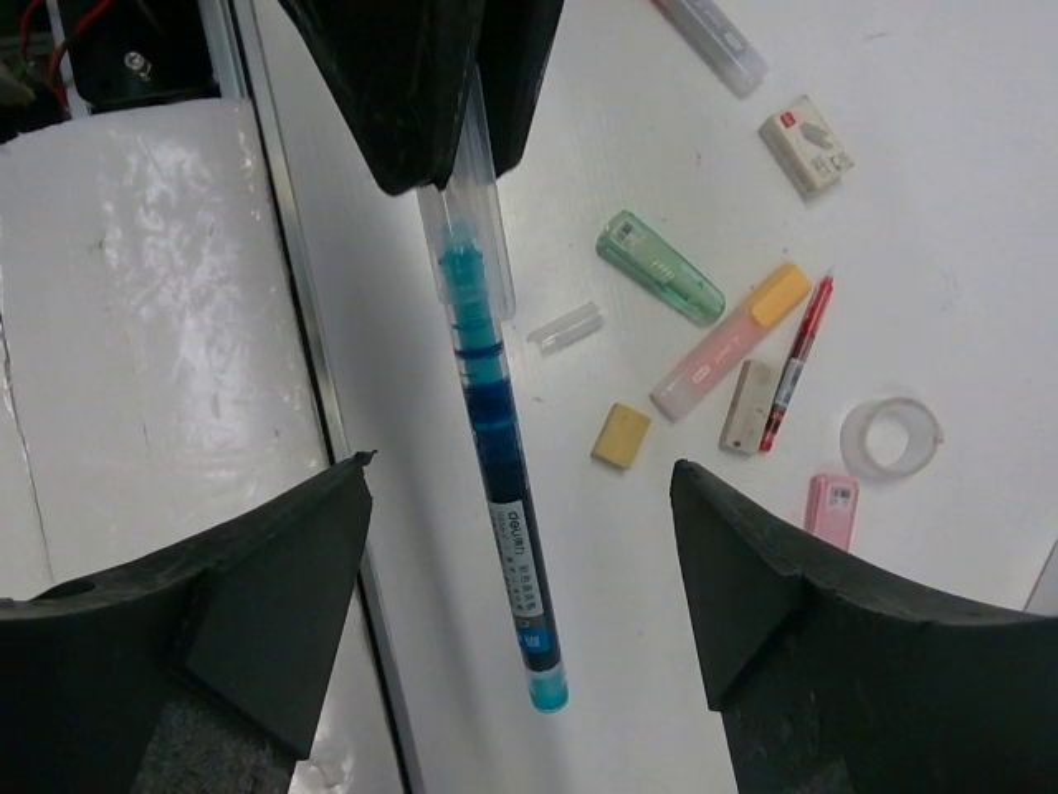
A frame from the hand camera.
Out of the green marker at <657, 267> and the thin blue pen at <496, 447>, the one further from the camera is the green marker.
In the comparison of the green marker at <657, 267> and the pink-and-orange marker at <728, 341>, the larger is the pink-and-orange marker.
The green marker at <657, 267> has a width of 2.7 centimetres.
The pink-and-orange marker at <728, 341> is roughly 2.4 centimetres across.
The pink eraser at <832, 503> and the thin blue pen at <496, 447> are 31.3 centimetres apart.
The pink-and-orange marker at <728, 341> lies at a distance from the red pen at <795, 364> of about 4.7 centimetres.
